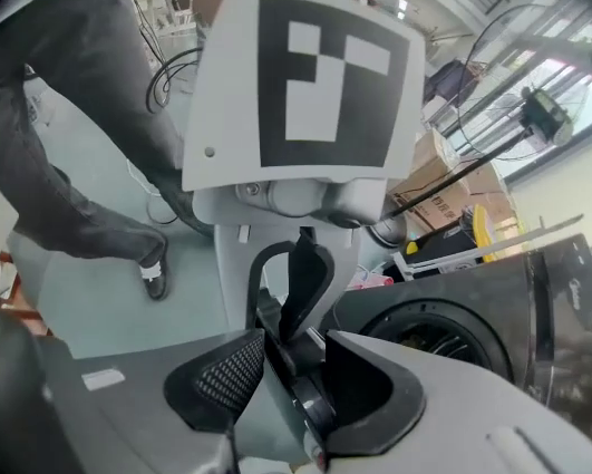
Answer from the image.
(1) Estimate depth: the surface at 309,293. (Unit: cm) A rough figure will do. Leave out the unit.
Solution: 14
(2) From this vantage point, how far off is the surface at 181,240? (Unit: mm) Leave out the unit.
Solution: 655
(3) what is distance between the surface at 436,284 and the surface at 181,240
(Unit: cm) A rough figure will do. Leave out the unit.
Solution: 91
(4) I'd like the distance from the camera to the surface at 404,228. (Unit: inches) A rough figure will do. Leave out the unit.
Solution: 42
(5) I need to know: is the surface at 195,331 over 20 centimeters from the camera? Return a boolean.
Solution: True
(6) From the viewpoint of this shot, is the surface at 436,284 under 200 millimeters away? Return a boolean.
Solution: False
